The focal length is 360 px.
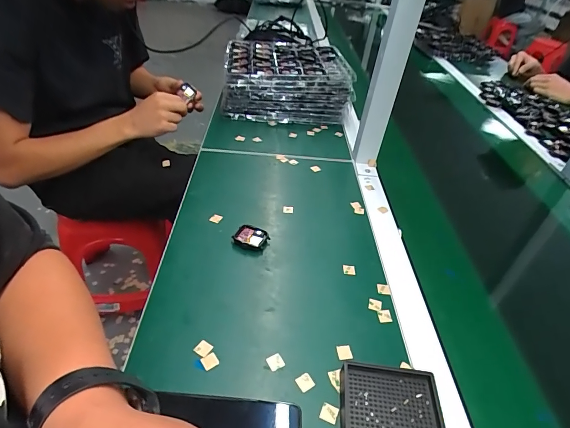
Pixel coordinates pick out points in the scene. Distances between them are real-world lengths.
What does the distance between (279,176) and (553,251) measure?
0.658m

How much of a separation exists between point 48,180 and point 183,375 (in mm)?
695

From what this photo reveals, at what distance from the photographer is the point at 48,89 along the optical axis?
73.4 cm

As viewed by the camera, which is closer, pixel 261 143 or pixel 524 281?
pixel 261 143

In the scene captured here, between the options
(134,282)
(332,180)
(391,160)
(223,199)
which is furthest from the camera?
(134,282)

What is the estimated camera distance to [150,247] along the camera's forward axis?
3.316ft

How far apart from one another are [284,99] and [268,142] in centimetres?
11.0

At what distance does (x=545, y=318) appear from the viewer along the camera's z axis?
869mm

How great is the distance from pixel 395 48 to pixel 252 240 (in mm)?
372

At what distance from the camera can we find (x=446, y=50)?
132.2cm

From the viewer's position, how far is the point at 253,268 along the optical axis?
48.1cm

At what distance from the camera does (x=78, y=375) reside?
0.780 feet

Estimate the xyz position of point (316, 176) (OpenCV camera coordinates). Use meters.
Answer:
(0.059, -0.071, 0.680)

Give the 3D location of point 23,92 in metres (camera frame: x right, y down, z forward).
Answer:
(-0.493, -0.228, 0.681)

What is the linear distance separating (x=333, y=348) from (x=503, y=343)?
0.721 metres

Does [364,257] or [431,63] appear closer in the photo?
[364,257]

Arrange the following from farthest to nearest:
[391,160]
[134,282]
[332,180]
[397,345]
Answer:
[134,282] > [391,160] > [332,180] > [397,345]

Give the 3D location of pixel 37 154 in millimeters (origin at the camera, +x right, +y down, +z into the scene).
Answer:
(-493, -119, 719)

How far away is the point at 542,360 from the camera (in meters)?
0.881

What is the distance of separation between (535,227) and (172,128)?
0.835 meters

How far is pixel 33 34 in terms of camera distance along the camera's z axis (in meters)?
0.670

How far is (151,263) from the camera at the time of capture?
3.423ft

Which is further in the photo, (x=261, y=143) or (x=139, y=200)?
(x=139, y=200)
